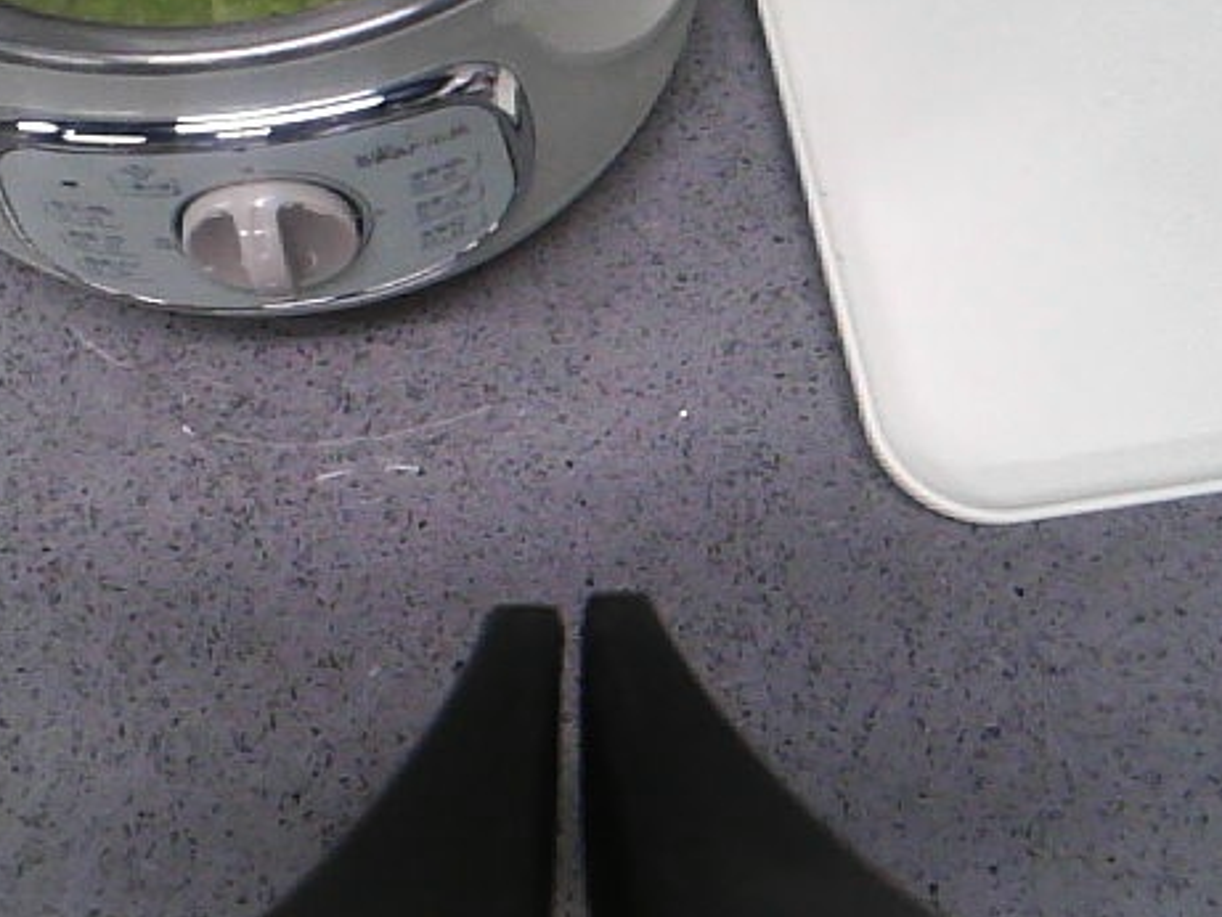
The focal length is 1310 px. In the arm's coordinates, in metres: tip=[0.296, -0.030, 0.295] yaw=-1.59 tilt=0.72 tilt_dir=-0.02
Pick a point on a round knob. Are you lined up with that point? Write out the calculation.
Round knob: pixel (271, 239)
Where the gripper would land, going straight down: (543, 779)
Gap right in the image ≈ -0.060 m
Gap up in the image ≈ 0.106 m
Image right, in the arm's axes = (cos(yaw), sin(yaw)) = (cos(-1.59), sin(-1.59)) = (-0.019, -1.000)
Image up, in the arm's axes = (-sin(yaw), cos(yaw)) = (1.000, -0.019)
Move = gap right × image right + gap up × image up = -0.060 × (-0.019, -1.000) + 0.106 × (1.000, -0.019) = (0.107, 0.058) m
Target = tip + move = (0.296, -0.030) + (0.107, 0.058) = (0.403, 0.028) m
Length of the move = √(0.107² + 0.058²) = 0.122 m
Lined up (within 0.02 m)? 0.122 ≥ 0.02, so no
